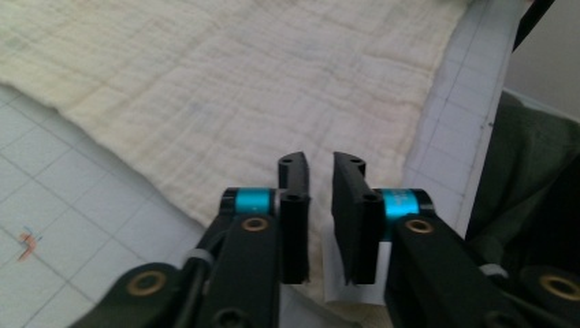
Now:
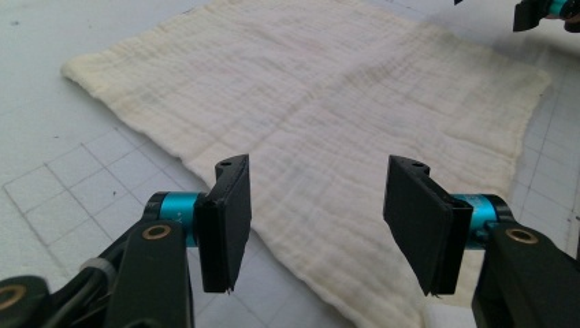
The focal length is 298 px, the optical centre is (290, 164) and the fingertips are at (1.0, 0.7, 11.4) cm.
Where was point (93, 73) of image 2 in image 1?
out of view
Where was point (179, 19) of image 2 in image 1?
out of view
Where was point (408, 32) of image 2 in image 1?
out of view
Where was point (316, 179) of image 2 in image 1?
[216, 114]
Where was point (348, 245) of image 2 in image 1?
[246, 177]
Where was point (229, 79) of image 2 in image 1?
[120, 16]
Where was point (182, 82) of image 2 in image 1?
[61, 23]
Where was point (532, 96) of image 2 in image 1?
[459, 6]
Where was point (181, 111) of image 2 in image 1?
[59, 56]
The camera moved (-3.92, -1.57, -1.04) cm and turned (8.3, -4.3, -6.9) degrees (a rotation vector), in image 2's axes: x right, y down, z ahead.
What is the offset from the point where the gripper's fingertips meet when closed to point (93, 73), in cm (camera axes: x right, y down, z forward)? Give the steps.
In image 1: out of view, so can't triangulate
Estimated depth ≈ 21.2 cm
Right of the camera = (x − centre x) × depth ÷ focal length = (93 − 290) × 21.2 ÷ 298 = -14.0 cm
Down from the camera = (y − centre y) × depth ÷ focal length = (73 − 164) × 21.2 ÷ 298 = -6.5 cm
Offset = (right, down, depth) − fingertips = (-14.0, -6.5, 21.2) − (1.0, 0.7, 11.4) = (-15.0, -7.2, 9.8) cm
Between the fingers? no
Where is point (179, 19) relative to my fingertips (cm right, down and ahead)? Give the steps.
In image 1: out of view, so can't triangulate
Estimated depth ≈ 27.6 cm
Right of the camera = (x − centre x) × depth ÷ focal length = (179 − 290) × 27.6 ÷ 298 = -10.3 cm
Down from the camera = (y − centre y) × depth ÷ focal length = (19 − 164) × 27.6 ÷ 298 = -13.4 cm
Offset = (right, down, depth) − fingertips = (-10.3, -13.4, 27.6) − (1.0, 0.7, 11.4) = (-11.3, -14.1, 16.2) cm
Between the fingers? no
